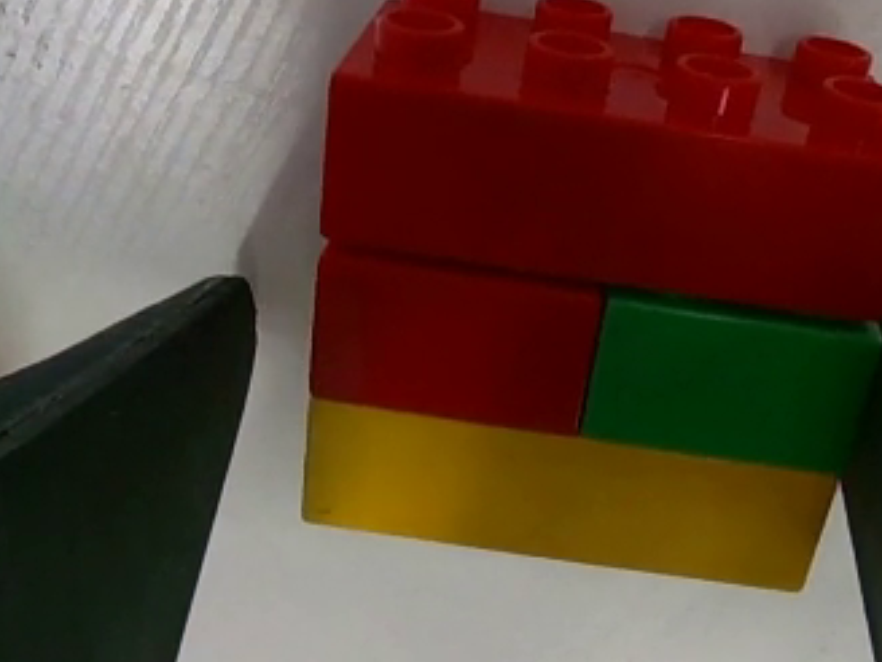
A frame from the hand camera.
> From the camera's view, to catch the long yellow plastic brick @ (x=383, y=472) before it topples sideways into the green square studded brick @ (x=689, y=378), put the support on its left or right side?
right
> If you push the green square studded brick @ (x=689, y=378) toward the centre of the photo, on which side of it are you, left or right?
right
